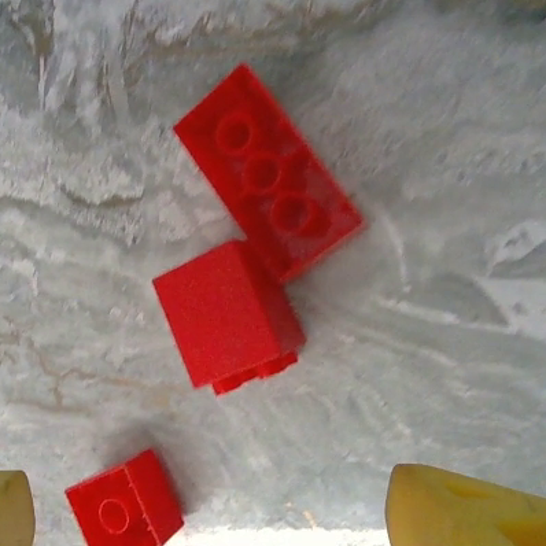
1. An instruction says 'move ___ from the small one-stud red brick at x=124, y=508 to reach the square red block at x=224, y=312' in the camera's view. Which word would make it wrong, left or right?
left
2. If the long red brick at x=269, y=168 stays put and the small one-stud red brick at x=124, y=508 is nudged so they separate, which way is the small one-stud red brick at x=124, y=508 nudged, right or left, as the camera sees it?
left
